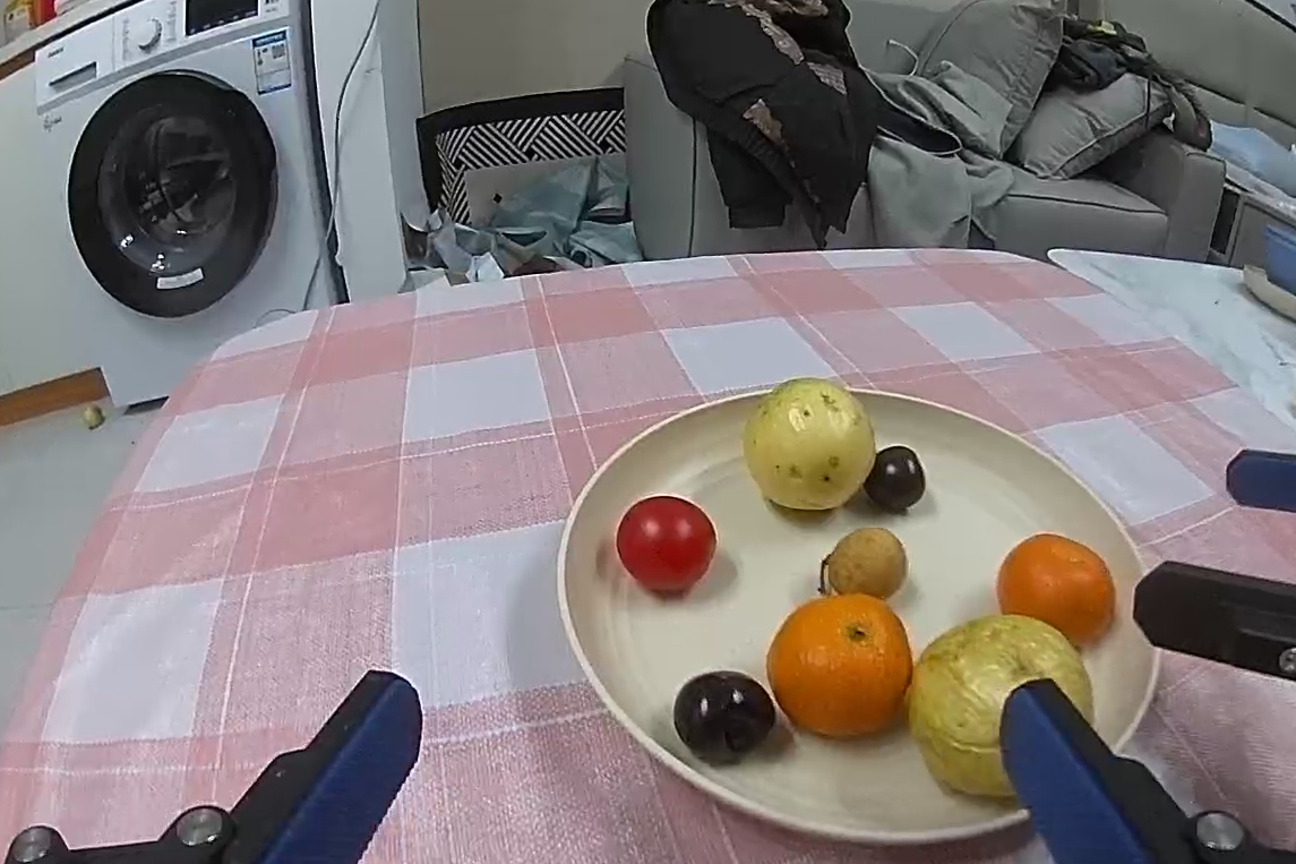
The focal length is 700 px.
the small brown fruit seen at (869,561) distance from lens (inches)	8.4
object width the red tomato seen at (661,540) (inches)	1.2
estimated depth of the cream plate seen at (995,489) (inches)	10.6
